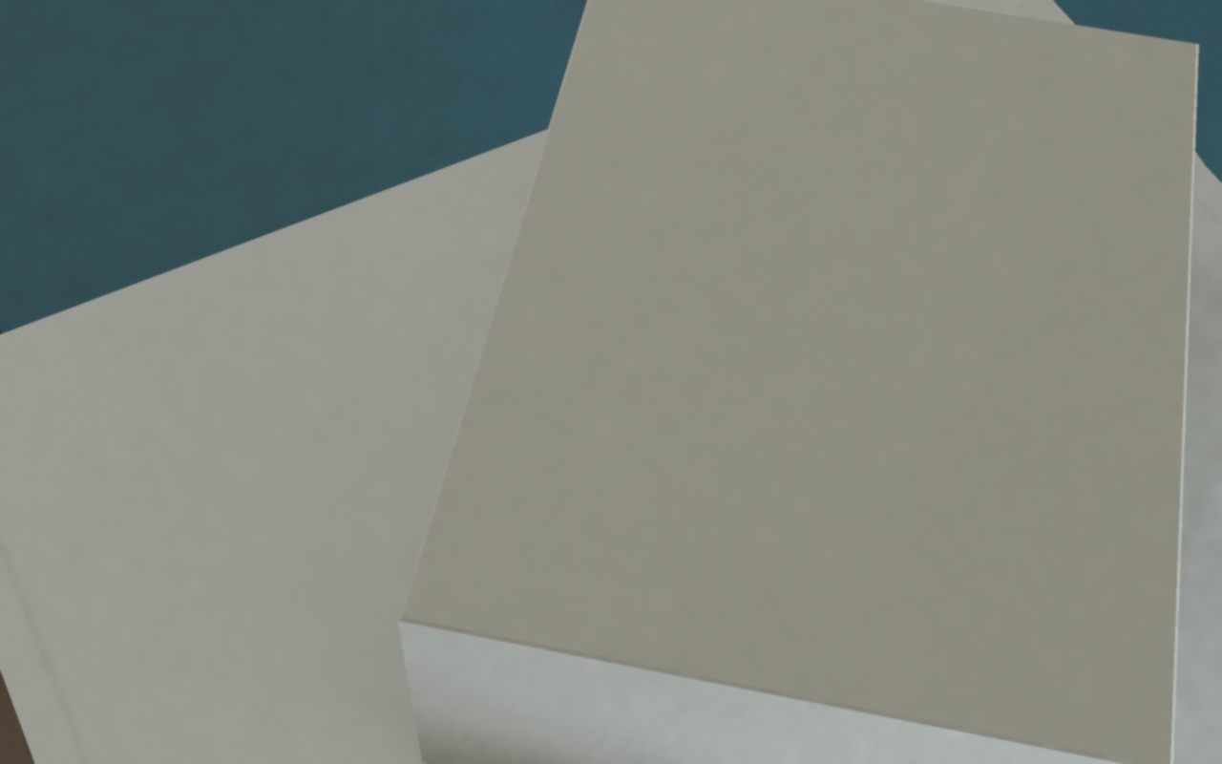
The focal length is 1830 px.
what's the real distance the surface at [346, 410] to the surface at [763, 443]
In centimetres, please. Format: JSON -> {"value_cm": 15.0}
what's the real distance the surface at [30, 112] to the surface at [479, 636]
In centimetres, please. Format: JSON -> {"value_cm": 224.3}
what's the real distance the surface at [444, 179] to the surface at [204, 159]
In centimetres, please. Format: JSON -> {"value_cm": 192.6}
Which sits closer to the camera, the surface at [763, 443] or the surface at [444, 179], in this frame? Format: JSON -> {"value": "surface at [763, 443]"}
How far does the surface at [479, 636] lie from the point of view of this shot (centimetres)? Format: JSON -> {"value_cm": 40.3}
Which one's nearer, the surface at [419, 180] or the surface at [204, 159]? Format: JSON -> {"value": "surface at [419, 180]"}
